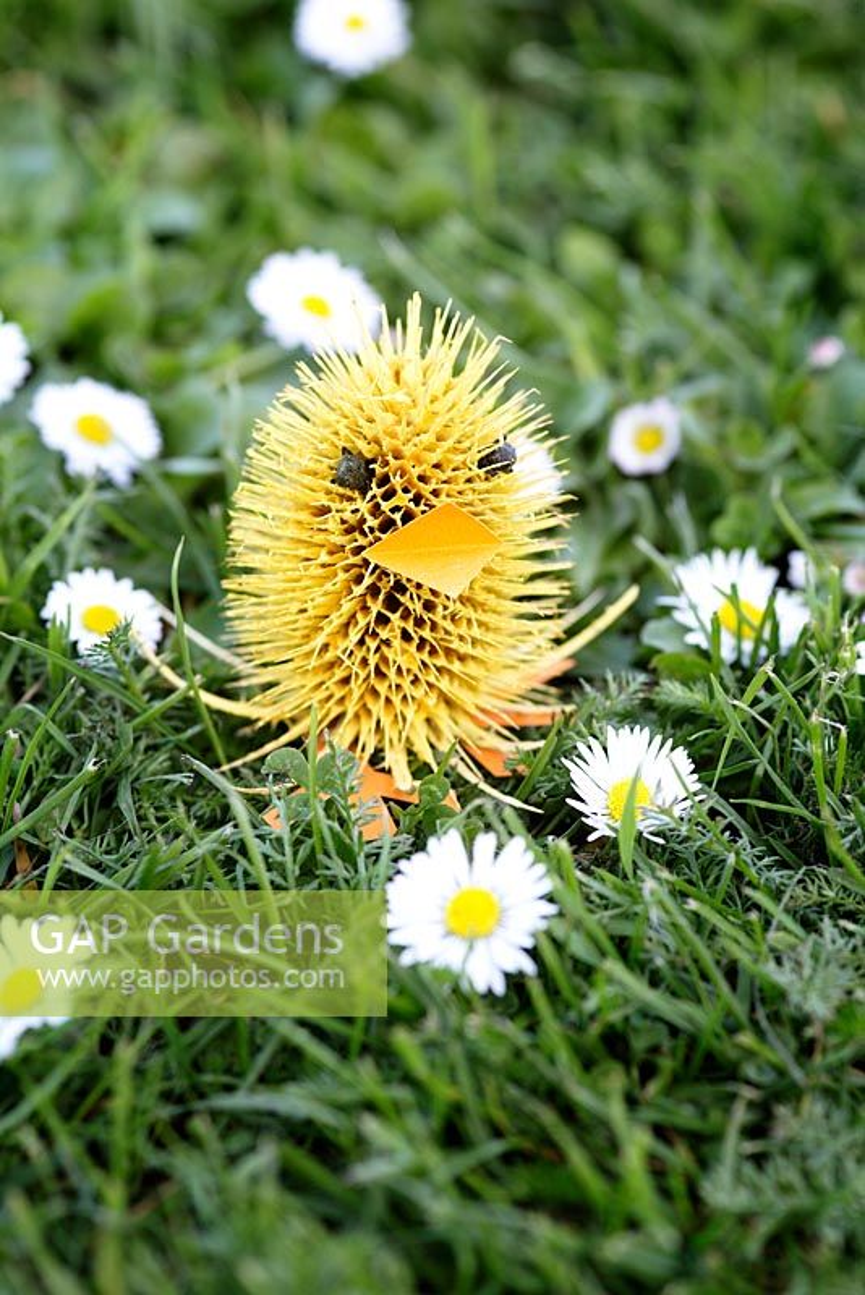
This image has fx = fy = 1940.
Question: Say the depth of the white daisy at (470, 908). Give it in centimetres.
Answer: Roughly 23.4 centimetres.

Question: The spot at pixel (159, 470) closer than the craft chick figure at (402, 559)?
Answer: No

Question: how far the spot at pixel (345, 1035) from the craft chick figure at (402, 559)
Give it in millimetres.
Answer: Around 59 millimetres, point to point.

